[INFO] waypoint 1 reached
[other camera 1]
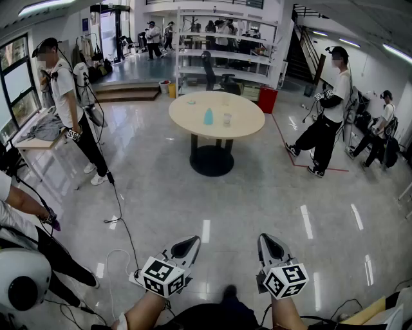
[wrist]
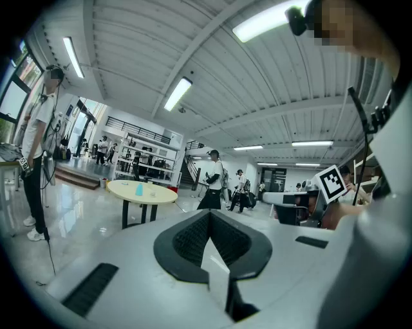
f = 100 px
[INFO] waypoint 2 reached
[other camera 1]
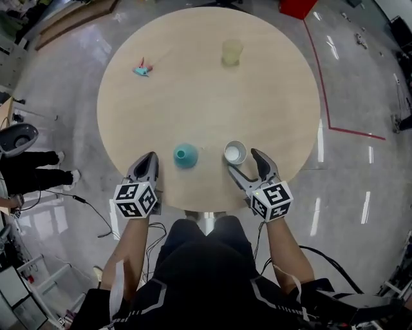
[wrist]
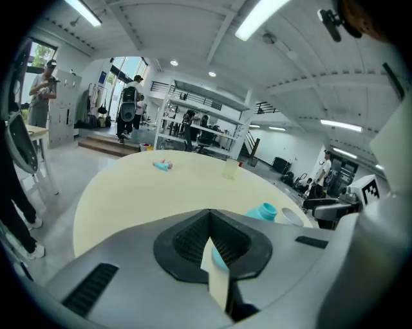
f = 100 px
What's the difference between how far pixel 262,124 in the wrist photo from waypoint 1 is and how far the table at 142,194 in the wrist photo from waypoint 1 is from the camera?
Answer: Measured from the camera, pixel 262,124 in the wrist photo from waypoint 1 sits behind the table at 142,194 in the wrist photo from waypoint 1 by 1.48 m.
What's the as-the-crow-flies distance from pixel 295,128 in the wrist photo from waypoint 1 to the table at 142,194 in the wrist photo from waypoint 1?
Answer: A straight line from pixel 295,128 in the wrist photo from waypoint 1 to the table at 142,194 in the wrist photo from waypoint 1 would be 3.63 m long.
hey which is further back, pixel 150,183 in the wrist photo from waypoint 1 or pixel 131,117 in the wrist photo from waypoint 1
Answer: Comparing pixel 150,183 in the wrist photo from waypoint 1 with pixel 131,117 in the wrist photo from waypoint 1, the object at greater depth is pixel 131,117 in the wrist photo from waypoint 1.
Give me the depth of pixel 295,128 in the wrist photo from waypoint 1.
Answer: Looking through the camera, pixel 295,128 in the wrist photo from waypoint 1 is about 2.08 m away.
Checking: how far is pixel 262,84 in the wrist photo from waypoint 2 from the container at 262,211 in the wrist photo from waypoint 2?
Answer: distance from pixel 262,84 in the wrist photo from waypoint 2 to the container at 262,211 in the wrist photo from waypoint 2 is roughly 3.44 m
